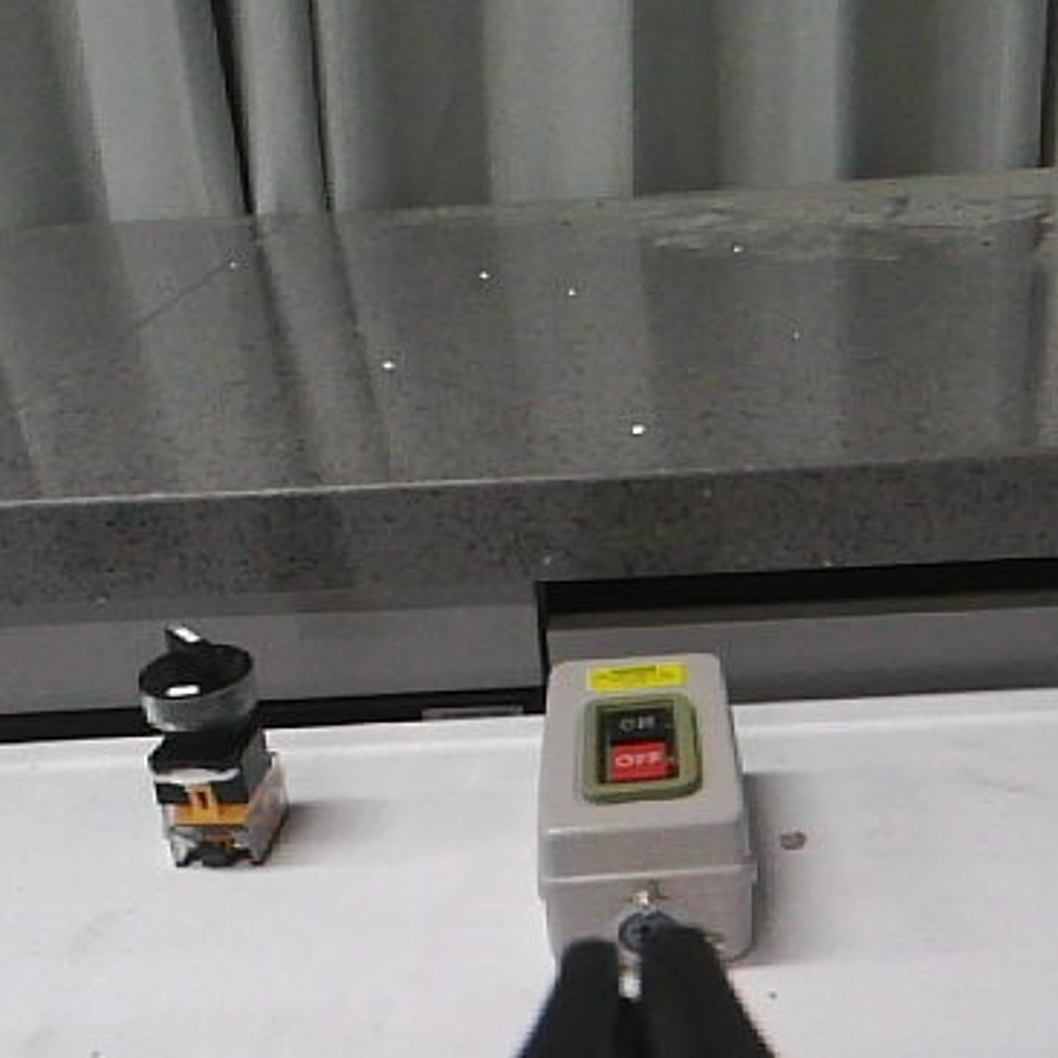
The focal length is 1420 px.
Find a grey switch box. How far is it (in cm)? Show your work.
Position in the image: (646, 831)
Edges: (539, 806), (744, 806)
Span in the image = 744 - 539 = 205 px
Physical span ≈ 5.6 cm
Distance from the camera = focal length · physical span / span in the image = 1420 · 5.6 / 205 = 38.8 cm
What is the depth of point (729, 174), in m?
1.09
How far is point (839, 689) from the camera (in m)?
0.54
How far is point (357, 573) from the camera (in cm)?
50.3
